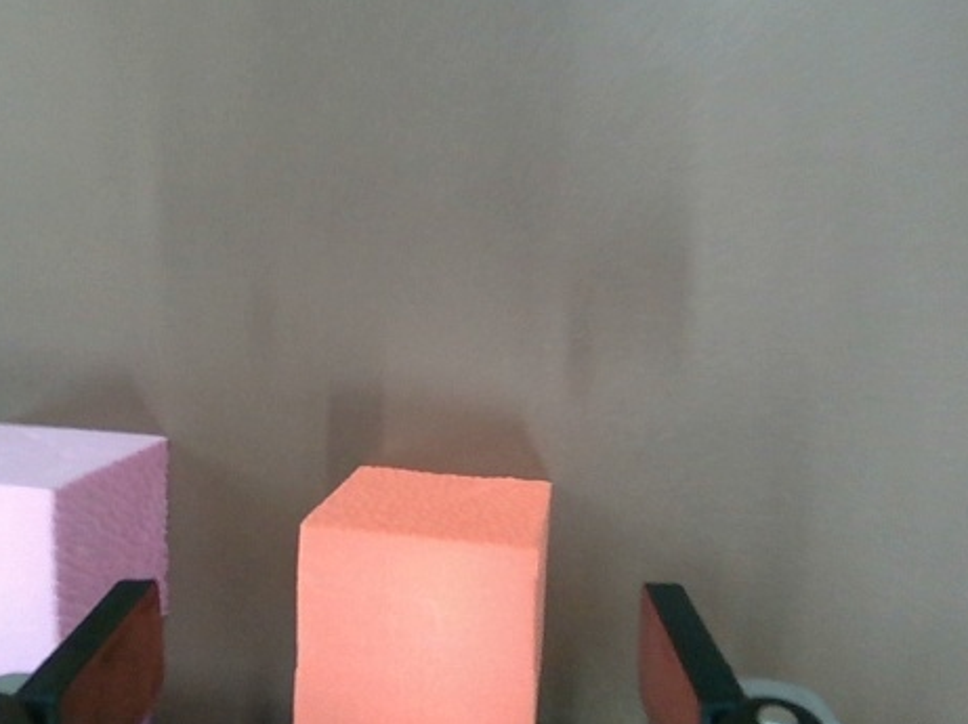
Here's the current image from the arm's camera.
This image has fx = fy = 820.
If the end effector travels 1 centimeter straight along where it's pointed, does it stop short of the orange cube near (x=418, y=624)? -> Yes
